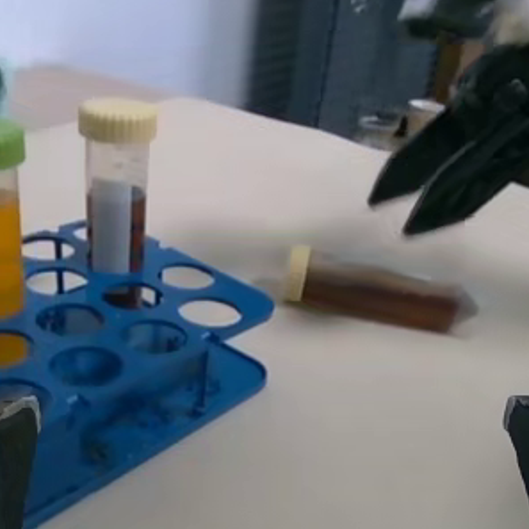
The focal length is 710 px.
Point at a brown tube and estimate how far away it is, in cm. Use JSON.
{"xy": [376, 294], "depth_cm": 39.6}
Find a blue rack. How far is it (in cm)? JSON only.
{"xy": [123, 380], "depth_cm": 26.1}
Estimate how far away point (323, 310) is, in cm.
40.4
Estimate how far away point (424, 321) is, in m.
0.40
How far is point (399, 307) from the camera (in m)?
0.40
